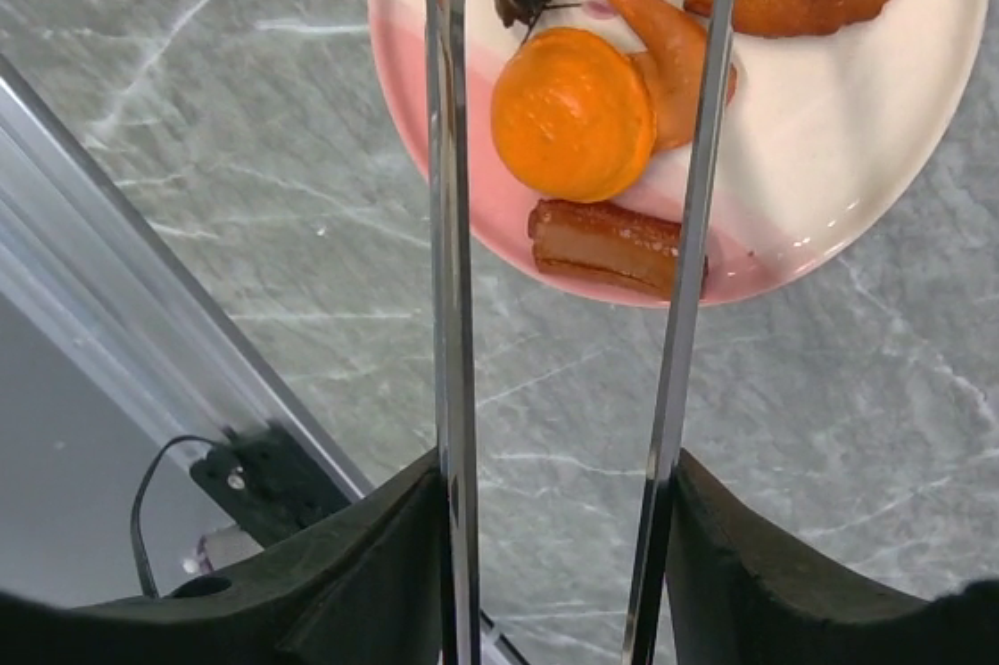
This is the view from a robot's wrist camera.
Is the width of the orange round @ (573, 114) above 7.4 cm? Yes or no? No.
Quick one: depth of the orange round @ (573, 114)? 23.3 cm.
